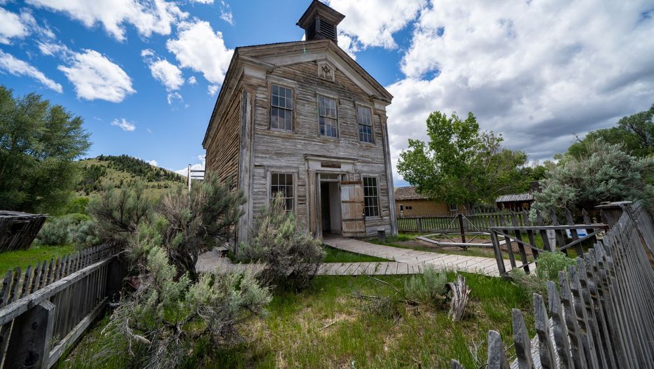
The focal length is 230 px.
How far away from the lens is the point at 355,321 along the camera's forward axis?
123 inches

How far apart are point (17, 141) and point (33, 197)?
4.38 meters

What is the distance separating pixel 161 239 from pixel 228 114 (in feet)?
27.6

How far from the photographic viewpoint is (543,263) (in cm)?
305

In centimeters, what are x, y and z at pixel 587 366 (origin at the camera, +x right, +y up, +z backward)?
(133, -93, -116)

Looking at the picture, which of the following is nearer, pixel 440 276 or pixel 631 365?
pixel 631 365

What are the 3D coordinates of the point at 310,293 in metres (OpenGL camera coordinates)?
(-0.31, -2.07, -4.30)

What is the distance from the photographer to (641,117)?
31.6 metres

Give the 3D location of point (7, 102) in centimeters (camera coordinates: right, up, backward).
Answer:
(-2333, 602, -1652)

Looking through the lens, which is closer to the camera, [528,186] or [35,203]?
[35,203]

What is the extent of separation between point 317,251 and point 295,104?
6.75 meters

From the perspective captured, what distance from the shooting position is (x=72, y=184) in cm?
1747

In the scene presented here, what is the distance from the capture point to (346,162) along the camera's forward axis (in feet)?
33.0

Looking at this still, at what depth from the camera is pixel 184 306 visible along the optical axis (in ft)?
8.48

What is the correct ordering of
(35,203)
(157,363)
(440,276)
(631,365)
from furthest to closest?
(35,203) > (440,276) > (157,363) > (631,365)

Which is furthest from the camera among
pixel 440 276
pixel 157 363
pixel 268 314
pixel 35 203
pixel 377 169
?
pixel 35 203

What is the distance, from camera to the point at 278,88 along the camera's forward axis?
914 centimetres

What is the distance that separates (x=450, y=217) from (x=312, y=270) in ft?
33.6

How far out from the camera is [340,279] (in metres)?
4.89

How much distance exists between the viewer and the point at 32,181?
52.9 feet

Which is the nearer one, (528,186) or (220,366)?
(220,366)

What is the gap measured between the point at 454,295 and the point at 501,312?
23.2 inches

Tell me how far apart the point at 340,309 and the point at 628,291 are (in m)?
3.06
